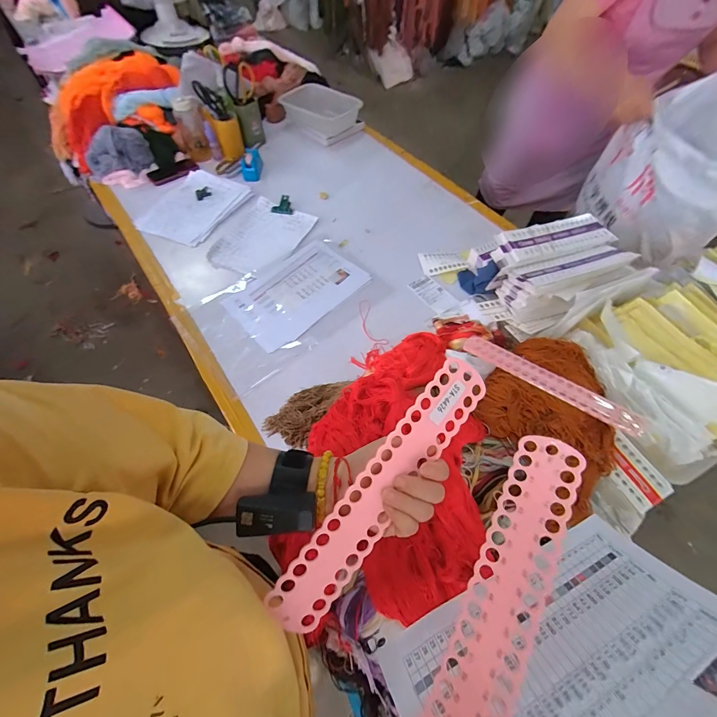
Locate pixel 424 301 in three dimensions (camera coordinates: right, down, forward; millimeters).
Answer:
(178, -154, 884)

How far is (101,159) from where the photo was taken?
1.045 metres

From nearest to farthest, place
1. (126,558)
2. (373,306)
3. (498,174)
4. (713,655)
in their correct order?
(126,558) < (713,655) < (373,306) < (498,174)

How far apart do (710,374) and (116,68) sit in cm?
173.4

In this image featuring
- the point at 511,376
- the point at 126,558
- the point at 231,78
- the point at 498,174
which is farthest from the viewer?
the point at 498,174

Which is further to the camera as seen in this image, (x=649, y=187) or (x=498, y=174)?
(x=498, y=174)

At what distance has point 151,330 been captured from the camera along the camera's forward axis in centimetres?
157.6

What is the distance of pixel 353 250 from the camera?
97.6 centimetres

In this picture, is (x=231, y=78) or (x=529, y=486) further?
(x=231, y=78)

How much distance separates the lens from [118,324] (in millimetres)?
1580

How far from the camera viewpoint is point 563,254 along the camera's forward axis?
74.9cm

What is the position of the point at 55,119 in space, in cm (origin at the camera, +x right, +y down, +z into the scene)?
(-102.6, -80.9, 110.9)

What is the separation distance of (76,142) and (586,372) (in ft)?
5.005

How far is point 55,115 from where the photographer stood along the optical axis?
109.8 cm

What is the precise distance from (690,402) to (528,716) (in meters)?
0.583

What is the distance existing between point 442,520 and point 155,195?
1.240m

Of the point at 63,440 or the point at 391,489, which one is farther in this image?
the point at 391,489

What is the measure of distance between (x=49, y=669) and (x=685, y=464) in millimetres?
821

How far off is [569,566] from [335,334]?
0.611 m

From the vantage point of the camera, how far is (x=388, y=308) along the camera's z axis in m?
0.865

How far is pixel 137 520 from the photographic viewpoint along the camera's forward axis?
8.33 inches

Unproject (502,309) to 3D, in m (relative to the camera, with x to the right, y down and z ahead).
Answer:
(0.342, -0.116, 0.779)

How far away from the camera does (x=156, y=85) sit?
104.8 centimetres
